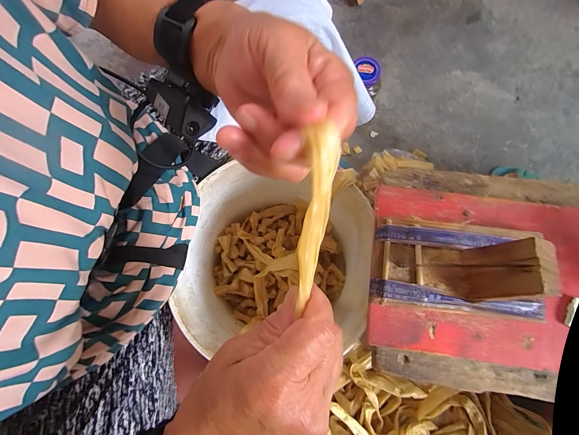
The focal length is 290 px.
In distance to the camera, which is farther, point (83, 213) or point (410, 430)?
point (410, 430)

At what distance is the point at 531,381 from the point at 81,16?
522 mm

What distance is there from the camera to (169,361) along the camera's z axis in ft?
1.323

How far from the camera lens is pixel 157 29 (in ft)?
0.707

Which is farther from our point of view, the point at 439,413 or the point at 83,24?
the point at 439,413

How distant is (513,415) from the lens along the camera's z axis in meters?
0.575

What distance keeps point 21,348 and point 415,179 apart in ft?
1.274

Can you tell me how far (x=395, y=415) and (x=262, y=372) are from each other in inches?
24.85

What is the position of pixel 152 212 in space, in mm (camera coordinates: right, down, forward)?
(-147, -6, 306)

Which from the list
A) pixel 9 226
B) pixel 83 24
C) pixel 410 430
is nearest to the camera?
pixel 9 226

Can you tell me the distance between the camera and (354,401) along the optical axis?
635 mm

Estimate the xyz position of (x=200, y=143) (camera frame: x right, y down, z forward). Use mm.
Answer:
(-121, -102, 391)

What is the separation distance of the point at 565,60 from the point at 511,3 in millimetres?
251

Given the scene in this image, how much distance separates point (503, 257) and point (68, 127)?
35.6 centimetres

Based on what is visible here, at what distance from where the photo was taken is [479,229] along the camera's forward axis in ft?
0.952

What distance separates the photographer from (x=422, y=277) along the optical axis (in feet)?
0.912

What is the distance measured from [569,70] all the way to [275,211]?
1.000 m

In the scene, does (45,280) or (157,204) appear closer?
(45,280)

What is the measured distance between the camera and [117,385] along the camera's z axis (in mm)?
335

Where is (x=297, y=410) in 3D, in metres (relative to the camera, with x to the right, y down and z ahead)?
(0.004, 0.100, 0.148)

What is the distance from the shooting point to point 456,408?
1.983 feet

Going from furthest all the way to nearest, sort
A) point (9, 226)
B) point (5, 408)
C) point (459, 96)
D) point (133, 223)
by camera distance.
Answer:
point (459, 96) → point (133, 223) → point (5, 408) → point (9, 226)

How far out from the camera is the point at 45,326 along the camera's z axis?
0.224 meters
